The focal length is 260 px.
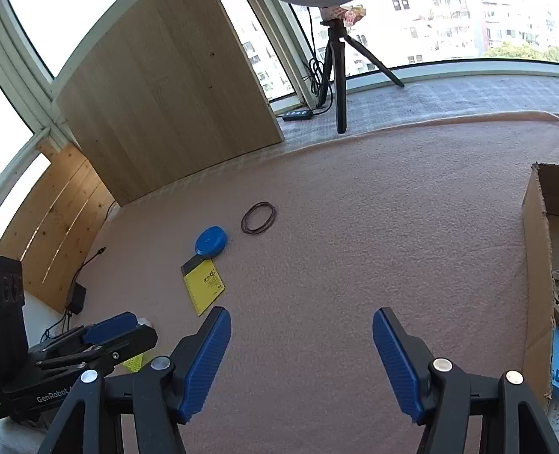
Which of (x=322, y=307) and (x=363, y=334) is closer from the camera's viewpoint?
(x=363, y=334)

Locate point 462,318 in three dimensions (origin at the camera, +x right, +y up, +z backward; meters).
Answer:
(0.150, -0.075, -0.170)

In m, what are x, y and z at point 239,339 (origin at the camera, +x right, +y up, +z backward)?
(-0.044, -0.117, -0.258)

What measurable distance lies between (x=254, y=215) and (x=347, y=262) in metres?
0.163

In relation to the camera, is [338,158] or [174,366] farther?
[338,158]

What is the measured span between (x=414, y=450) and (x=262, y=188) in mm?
382

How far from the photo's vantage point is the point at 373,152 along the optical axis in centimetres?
34.5

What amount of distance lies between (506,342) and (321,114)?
48.1cm

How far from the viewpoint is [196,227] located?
0.424 metres

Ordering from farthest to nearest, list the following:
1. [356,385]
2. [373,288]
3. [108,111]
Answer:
[108,111] → [373,288] → [356,385]

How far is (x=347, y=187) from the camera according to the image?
325 millimetres

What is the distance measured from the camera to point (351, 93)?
49.7cm

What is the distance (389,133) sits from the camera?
0.355 meters

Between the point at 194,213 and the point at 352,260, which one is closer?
the point at 352,260

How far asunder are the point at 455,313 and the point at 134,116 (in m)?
0.655

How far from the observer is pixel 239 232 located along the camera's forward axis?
0.363 m

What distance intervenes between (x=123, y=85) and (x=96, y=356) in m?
0.551

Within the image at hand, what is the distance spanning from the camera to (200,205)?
460mm

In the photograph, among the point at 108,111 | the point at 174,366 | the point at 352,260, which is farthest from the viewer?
the point at 108,111

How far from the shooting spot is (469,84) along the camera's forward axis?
1.189ft

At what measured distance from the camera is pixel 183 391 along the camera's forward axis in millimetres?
64

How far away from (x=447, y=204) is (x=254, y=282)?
0.234 metres

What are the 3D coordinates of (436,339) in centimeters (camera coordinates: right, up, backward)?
(12.6, -9.1, -17.2)
